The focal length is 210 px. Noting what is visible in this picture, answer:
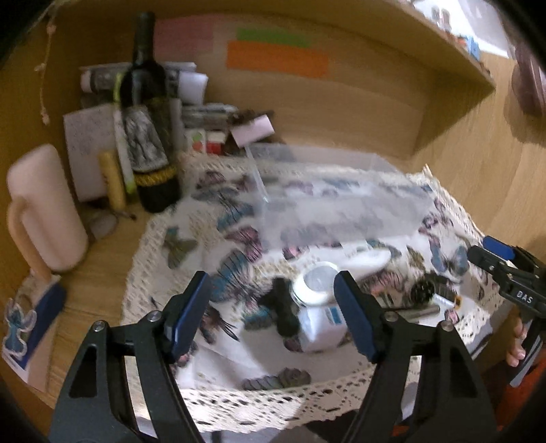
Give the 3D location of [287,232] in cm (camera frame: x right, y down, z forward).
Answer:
(1.5, 1.3, 22.6)

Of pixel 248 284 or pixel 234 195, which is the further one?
pixel 234 195

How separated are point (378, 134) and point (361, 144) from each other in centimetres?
5.5

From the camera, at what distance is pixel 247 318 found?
171 mm

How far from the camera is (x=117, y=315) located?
14.9cm

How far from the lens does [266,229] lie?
216 mm

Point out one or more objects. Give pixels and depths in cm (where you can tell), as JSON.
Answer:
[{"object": "dark wine bottle", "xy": [149, 112], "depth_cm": 19.4}, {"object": "pale mug", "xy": [44, 208]}, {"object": "white lid", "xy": [310, 294], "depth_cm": 16.7}]

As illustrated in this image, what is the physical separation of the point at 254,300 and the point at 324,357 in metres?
0.084

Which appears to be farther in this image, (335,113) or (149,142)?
(335,113)

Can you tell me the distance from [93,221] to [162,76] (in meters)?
0.242

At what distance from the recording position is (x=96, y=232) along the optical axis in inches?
9.07

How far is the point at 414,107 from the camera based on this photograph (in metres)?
0.409

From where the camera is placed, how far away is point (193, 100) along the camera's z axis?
26.9cm

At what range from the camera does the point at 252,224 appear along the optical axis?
10.56 inches

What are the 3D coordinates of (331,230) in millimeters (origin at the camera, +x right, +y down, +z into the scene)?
(69, 12, 240)

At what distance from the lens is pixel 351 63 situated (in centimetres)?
33.8

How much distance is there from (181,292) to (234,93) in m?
0.368

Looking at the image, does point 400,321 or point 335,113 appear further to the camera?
point 335,113
